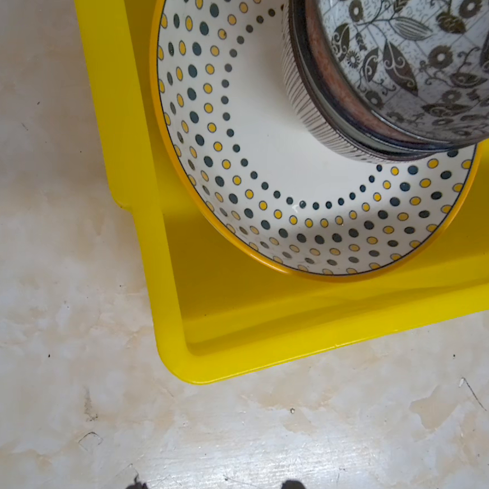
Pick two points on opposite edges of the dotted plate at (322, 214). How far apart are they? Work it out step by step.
True span ~ 18.5 cm
Edge pixels: (157, 10), (415, 252)
Span in pixels = sqrt((415 - 157)**2 + (252 - 10)**2) = 354 px
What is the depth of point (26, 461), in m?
0.246
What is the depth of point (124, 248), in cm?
25.2
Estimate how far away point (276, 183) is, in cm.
23.1
